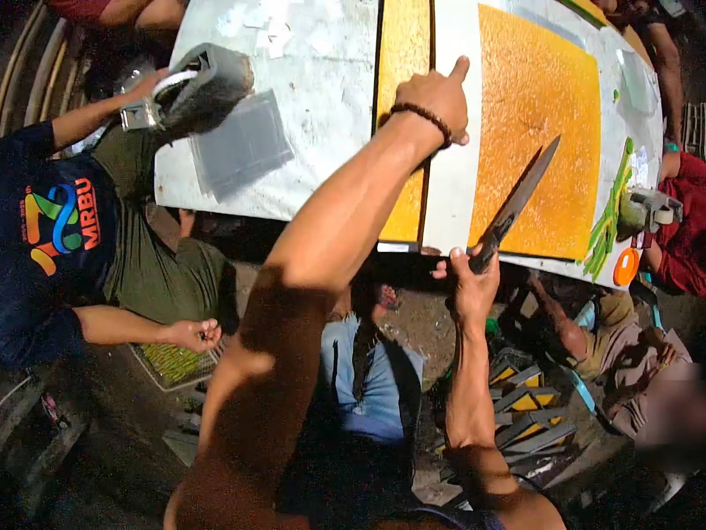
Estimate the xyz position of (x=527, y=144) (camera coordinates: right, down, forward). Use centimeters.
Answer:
(27.1, -18.8, 32.9)

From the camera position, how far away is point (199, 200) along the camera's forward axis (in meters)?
0.38

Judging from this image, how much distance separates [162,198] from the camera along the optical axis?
1.256ft

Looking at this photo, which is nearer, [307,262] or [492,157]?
[307,262]

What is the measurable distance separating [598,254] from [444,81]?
19.39 inches

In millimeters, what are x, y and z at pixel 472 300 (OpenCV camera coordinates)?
(164, 48, 345)

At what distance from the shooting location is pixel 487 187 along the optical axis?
14.16 inches

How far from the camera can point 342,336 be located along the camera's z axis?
0.67 meters

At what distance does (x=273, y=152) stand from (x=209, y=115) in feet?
0.42

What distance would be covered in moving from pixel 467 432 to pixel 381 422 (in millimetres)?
206

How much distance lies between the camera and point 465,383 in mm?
352

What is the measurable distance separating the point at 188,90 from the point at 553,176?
559 mm

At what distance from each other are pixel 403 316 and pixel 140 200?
3.675ft

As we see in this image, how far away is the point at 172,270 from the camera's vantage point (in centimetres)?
54.4

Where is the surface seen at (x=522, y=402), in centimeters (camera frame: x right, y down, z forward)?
(62.5, 51.3, 76.5)

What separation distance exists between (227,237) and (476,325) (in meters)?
0.86

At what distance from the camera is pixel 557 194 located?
1.155 ft

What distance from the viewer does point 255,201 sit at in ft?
1.29

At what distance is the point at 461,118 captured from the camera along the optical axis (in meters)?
0.23
